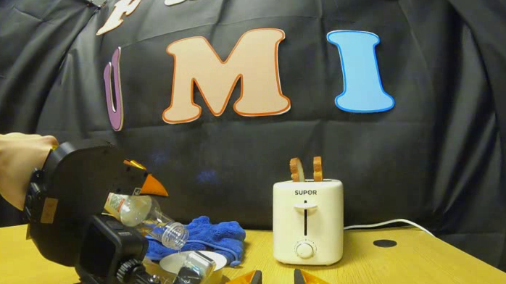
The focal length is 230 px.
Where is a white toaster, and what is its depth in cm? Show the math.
Position in the image: (307, 201)
Opposite edges: (272, 222), (343, 222)
Size in pixels = 343 - 272 = 71 px
Physical size ≈ 12.5 cm
Depth = focal length × physical size / size in pixels = 230 × 12.5 / 71 = 40.5 cm
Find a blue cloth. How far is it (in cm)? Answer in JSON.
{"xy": [213, 237], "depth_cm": 42.0}
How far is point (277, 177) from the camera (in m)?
0.63
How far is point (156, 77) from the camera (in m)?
0.61
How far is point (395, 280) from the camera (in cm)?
29.6
